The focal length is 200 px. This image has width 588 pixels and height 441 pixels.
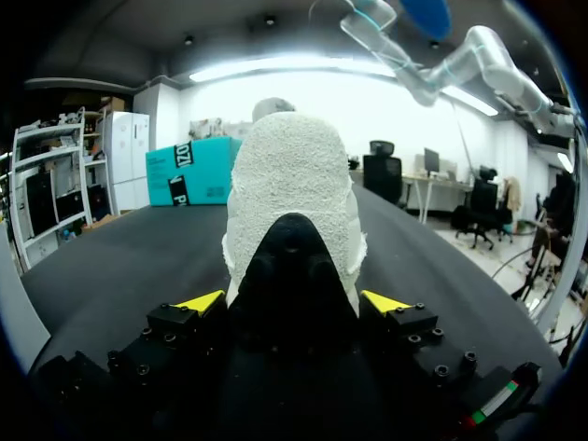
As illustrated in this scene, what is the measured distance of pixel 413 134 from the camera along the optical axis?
2732 mm

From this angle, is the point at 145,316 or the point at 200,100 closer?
the point at 145,316

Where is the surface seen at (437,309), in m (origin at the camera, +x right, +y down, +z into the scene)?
(0.110, 0.067, 0.110)

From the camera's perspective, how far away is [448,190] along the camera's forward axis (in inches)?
111.69

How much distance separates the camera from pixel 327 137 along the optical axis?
7.5cm

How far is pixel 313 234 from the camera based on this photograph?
0.07m

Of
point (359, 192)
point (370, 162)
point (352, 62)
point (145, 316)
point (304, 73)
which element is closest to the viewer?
point (145, 316)

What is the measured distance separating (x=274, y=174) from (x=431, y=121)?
13.097 feet

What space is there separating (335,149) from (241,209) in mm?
45

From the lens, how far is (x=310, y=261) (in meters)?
0.07

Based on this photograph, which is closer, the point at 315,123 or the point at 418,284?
the point at 315,123

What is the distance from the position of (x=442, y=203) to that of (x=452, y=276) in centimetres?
382.5

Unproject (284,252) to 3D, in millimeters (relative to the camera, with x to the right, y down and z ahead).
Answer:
(-3, 11, 66)

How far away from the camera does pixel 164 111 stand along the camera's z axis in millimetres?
2526

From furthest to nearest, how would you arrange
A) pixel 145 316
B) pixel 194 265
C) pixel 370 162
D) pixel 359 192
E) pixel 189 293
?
pixel 370 162 > pixel 359 192 > pixel 194 265 > pixel 189 293 > pixel 145 316

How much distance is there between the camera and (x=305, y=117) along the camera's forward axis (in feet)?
0.24

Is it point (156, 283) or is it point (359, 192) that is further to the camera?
point (359, 192)

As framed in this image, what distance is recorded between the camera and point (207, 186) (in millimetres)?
429

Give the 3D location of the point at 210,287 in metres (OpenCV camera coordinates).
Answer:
(-0.070, 0.056, 0.147)

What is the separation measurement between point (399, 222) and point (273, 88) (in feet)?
11.04

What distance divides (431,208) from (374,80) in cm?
249.0

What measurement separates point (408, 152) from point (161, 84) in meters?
4.49

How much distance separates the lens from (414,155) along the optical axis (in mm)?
2825
